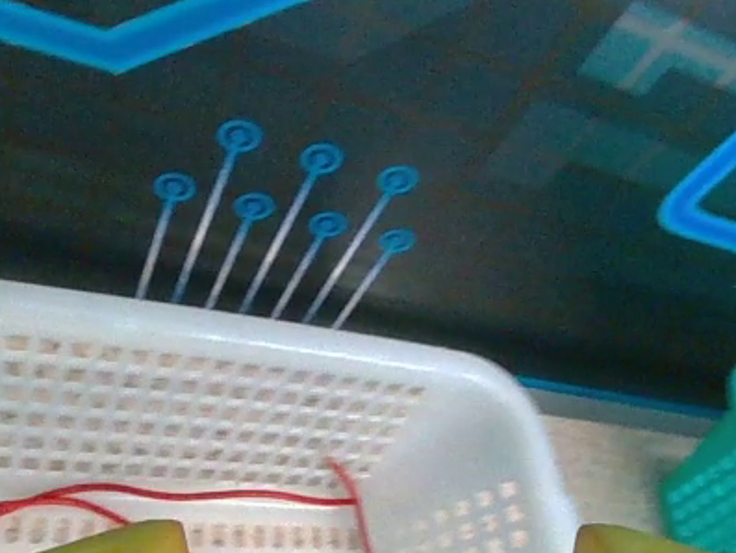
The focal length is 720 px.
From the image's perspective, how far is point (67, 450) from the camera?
0.957 feet

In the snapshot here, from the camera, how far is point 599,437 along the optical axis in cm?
46.3

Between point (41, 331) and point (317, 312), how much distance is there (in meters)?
0.182

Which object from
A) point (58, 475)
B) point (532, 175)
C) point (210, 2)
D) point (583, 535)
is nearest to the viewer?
point (583, 535)

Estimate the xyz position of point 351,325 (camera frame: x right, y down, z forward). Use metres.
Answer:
(-0.010, 0.029, 0.424)

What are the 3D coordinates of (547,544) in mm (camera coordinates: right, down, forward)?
(71, 105, 279)

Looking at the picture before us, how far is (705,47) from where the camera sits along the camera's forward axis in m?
0.281

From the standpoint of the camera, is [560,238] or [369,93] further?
[560,238]

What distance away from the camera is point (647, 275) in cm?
40.3

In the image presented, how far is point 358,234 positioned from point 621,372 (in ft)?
0.795

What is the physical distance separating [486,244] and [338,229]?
7.8cm

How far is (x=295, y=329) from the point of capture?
282 millimetres

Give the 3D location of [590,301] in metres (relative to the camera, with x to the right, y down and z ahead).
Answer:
(0.130, 0.015, 0.420)

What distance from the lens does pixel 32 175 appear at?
31.3 cm

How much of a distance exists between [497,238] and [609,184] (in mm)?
60

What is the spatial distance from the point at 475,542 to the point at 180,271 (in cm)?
19.6

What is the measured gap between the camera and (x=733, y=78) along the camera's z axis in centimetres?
29.5

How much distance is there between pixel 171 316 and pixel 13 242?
134mm

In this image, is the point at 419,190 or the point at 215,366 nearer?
the point at 215,366

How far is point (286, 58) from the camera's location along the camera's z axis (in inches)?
10.76

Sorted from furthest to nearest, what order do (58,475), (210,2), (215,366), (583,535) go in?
(58,475)
(215,366)
(210,2)
(583,535)

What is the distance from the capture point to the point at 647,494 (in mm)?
454

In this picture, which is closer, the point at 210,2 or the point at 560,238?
the point at 210,2
